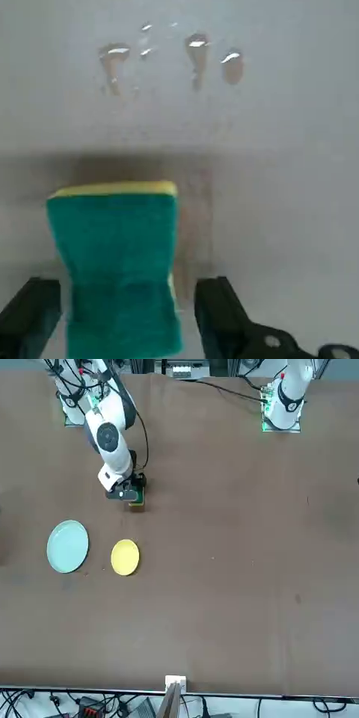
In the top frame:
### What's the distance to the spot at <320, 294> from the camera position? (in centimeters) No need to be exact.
22

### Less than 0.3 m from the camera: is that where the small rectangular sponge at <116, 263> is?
yes

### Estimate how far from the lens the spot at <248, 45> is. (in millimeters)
176

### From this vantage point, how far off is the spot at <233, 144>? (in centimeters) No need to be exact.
19

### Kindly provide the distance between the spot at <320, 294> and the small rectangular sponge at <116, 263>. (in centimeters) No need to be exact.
14

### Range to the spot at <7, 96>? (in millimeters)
169

